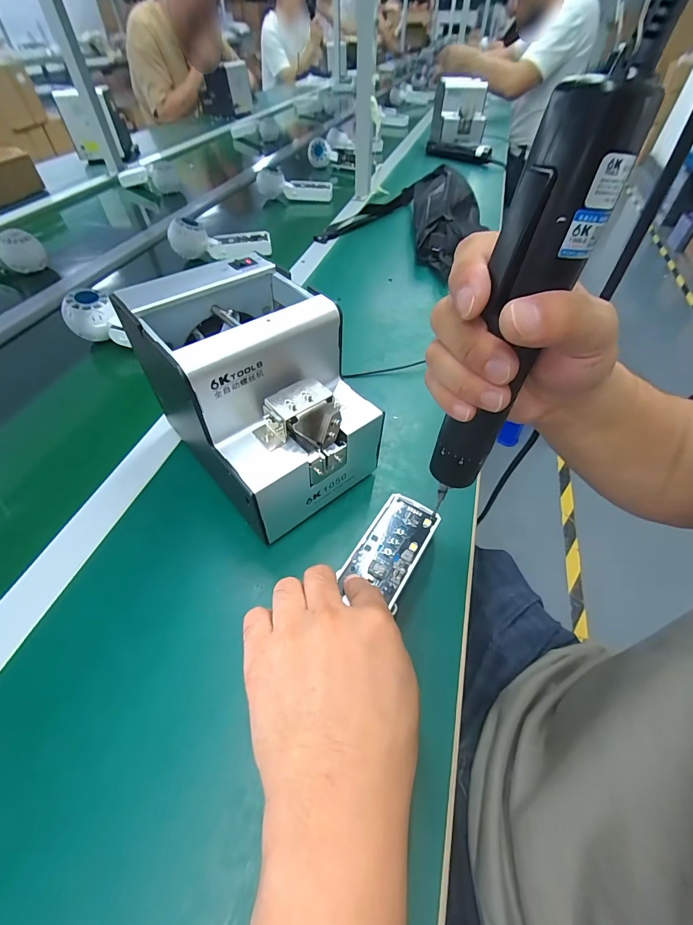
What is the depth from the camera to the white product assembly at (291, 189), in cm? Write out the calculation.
Edge pixels: (256, 182), (333, 196)
Physical span across the line of sight ≈ 17.7 cm
Span in pixels = √((333 - 256)² + (196 - 182)²) = 78 px
Focal length ≈ 370 px
Depth = focal length · physical span / span in pixels = 370 · 17.7 / 78 = 84.0 cm
